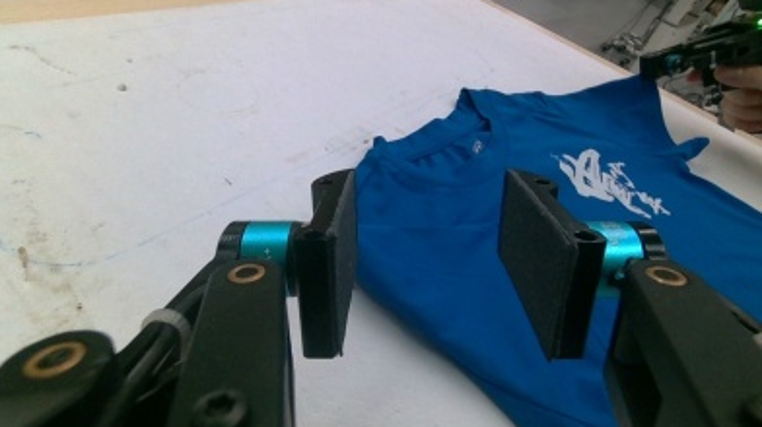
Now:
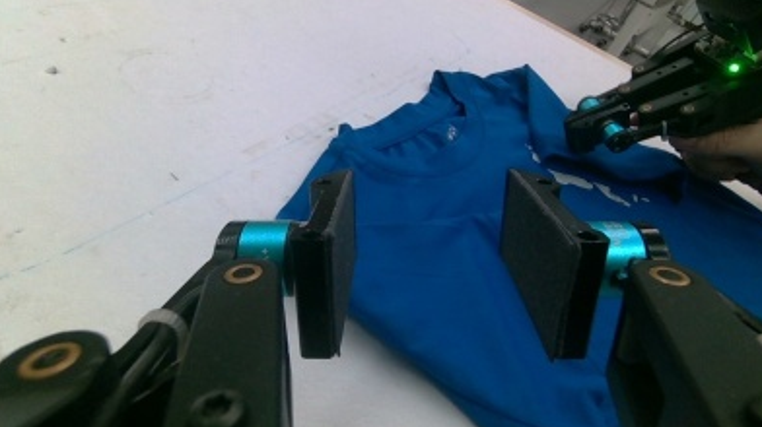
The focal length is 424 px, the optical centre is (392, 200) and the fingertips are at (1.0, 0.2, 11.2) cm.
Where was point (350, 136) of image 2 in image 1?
[384, 148]
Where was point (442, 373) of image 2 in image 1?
[470, 361]
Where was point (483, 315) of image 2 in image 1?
[507, 312]
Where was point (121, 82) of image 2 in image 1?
[180, 98]
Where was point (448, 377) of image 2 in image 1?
[476, 365]
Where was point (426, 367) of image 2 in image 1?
[456, 356]
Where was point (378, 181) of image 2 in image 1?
[409, 189]
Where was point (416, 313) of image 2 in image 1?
[446, 308]
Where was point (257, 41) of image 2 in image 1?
[297, 61]
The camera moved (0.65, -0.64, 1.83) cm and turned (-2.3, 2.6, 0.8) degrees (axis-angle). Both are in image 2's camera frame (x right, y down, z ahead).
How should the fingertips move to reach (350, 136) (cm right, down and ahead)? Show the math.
Match in image 1: (384, 148)
Lens distortion: small
Corrected for the turn = (384, 148) rotated by (2.3, -2.6, -0.8) degrees = (364, 131)
Disparity in x = 364 - 350 = 14 px
Pixels from centre = 364 - 392 = -28 px
Depth = (focal length * move right - pixels from centre * move ahead) / disparity = (424 * 0.65 - (-28) * 1.83) / 14 = (275.6 - (-51.24)) / 14 = 326.84 / 14 = 23.3 cm
Right of the camera = (x - centre x) * depth / focal length = (350 - 392) * 23.3 / 424 = -2.3 cm
Down from the camera = (y - centre y) * depth / focal length = (136 - 200) * 23.3 / 424 = -3.5 cm
From the fingertips = (right, down, depth) - fingertips = (-2.3, -3.5, 23.3) - (1.0, 0.2, 11.2) = (-3.3, -3.7, 12.1) cm
Would closing now pinch that exact spot? no
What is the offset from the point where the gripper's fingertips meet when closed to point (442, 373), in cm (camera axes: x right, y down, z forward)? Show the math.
Match in image 1: (470, 361)
Lens distortion: small
Corrected for the turn = (470, 361) rotated by (2.3, -2.6, -0.8) degrees = (451, 340)
Disparity in y = 340 - 373 = -33 px
Pixels from centre = 340 - 200 = 140 px
Depth = (focal length * move down - pixels from centre * move ahead) / disparity = (424 * (-0.64) - 140 * 1.83) / (-33) = (-271.36 - 256.2) / (-33) = -527.56 / (-33) = 16.0 cm
Right of the camera = (x - centre x) * depth / focal length = (442 - 392) * 16.0 / 424 = 1.9 cm
Down from the camera = (y - centre y) * depth / focal length = (373 - 200) * 16.0 / 424 = 6.5 cm
From the fingertips = (right, down, depth) - fingertips = (1.9, 6.5, 16.0) - (1.0, 0.2, 11.2) = (0.9, 6.3, 4.8) cm
Would closing now pinch that exact spot? no
